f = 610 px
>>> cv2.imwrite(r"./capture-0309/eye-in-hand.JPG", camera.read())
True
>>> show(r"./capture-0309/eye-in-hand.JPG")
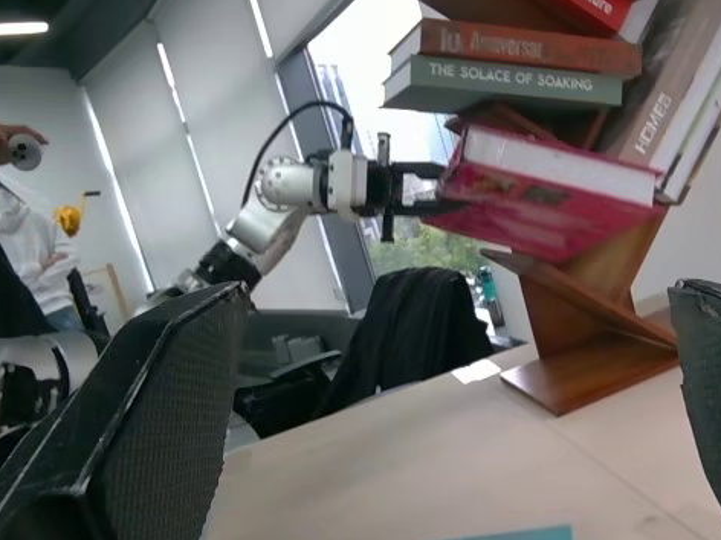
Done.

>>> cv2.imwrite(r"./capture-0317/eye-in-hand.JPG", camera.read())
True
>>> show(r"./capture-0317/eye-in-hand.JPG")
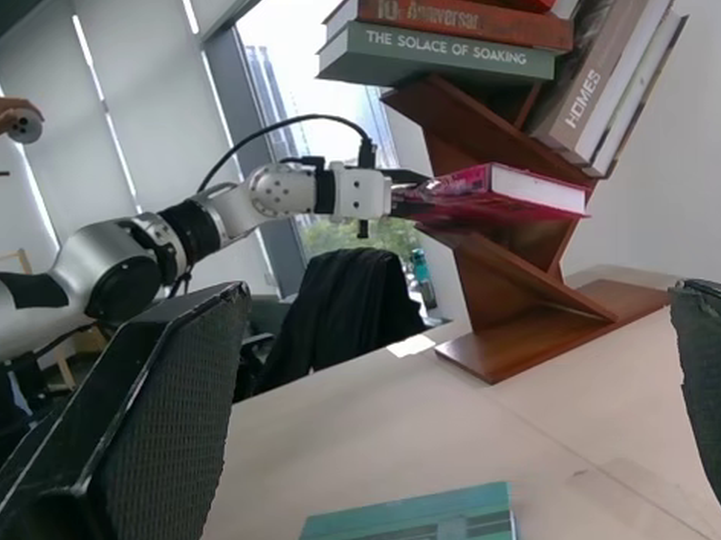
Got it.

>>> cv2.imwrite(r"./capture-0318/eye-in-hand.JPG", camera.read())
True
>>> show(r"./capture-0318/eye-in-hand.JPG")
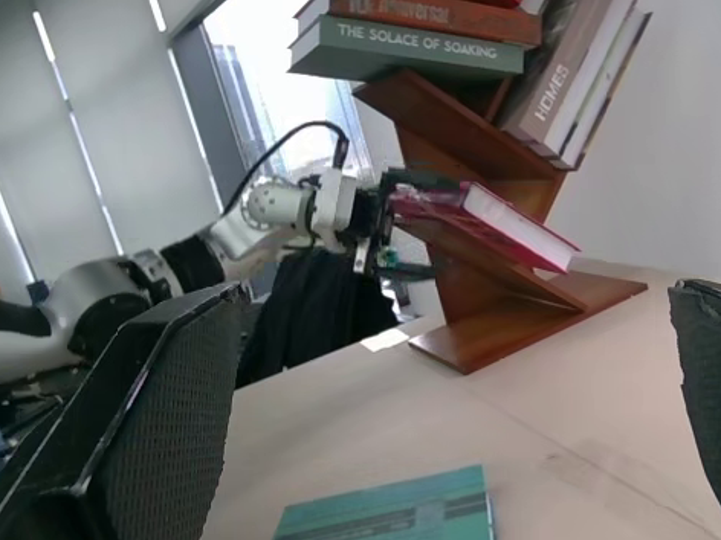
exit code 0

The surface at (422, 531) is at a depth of 0.402m.
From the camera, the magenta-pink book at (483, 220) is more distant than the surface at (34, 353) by 0.082m.
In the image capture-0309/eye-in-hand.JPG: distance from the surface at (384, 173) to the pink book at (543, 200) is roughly 0.159m
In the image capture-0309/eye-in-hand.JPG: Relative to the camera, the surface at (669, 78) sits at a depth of 0.606m.
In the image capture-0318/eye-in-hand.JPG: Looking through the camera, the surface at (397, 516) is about 0.426m away.
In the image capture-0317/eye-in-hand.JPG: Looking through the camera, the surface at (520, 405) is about 0.597m away.
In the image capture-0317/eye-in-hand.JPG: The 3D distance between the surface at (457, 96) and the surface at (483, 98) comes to 0.072m.
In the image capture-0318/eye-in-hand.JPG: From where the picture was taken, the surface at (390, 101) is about 0.715m away.
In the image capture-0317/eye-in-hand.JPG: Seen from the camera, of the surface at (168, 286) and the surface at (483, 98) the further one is the surface at (483, 98).
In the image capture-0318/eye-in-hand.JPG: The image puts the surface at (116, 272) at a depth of 0.534m.
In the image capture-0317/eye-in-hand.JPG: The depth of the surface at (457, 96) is 0.627m.
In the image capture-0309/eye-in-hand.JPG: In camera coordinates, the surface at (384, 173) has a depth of 0.598m.
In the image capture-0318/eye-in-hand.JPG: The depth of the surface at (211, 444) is 0.085m.
